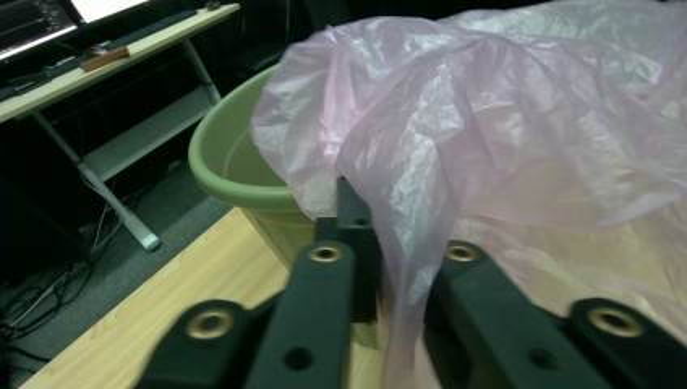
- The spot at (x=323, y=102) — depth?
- 16.2 cm
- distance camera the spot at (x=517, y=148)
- 14.8 cm
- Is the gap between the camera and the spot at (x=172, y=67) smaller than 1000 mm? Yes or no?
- no
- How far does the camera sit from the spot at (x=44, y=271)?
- 147.7 cm
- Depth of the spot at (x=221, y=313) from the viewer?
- 6.1 cm
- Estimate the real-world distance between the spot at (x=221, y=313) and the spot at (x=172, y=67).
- 213.0 cm
